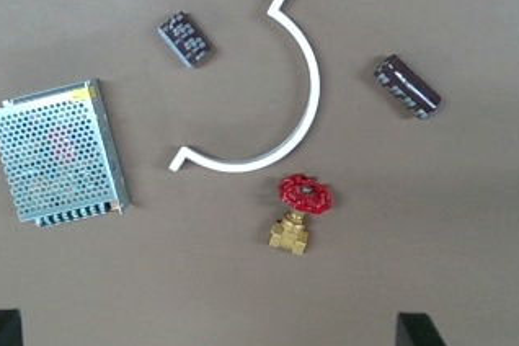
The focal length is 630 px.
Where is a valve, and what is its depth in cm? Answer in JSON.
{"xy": [302, 191], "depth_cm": 59.6}
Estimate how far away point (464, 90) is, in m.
0.606
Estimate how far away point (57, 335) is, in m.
0.658
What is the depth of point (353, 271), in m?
0.635
